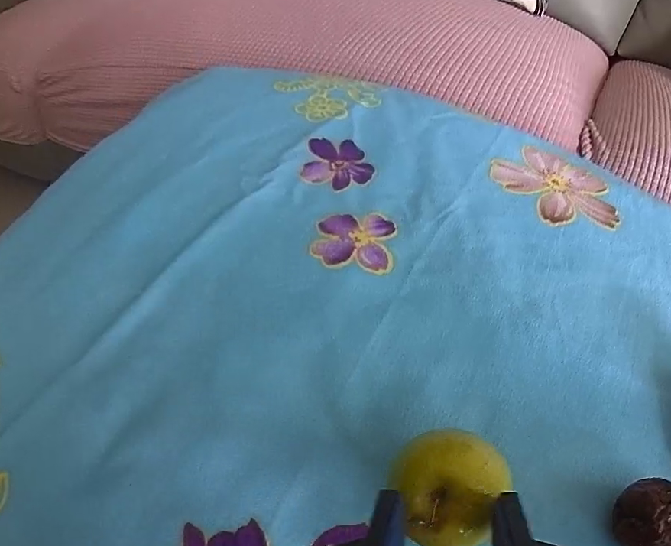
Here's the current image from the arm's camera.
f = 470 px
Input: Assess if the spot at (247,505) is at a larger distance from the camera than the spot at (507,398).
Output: No.
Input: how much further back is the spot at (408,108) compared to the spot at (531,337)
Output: The difference in camera distance, the spot at (408,108) minus the spot at (531,337), is 125mm.
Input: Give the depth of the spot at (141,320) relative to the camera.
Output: Along the camera's viewing axis, the spot at (141,320) is 194mm out.
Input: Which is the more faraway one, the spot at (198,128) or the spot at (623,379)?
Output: From the camera's viewpoint, the farther of the spot at (198,128) and the spot at (623,379) is the spot at (198,128).
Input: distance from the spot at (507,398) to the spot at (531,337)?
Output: Measured in 3D, the distance from the spot at (507,398) to the spot at (531,337) is 35mm.
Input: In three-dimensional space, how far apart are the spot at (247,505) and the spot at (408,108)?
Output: The spot at (247,505) and the spot at (408,108) sit about 275mm from each other.
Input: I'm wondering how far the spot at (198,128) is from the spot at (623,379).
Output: The distance from the spot at (623,379) to the spot at (198,128) is 289mm.
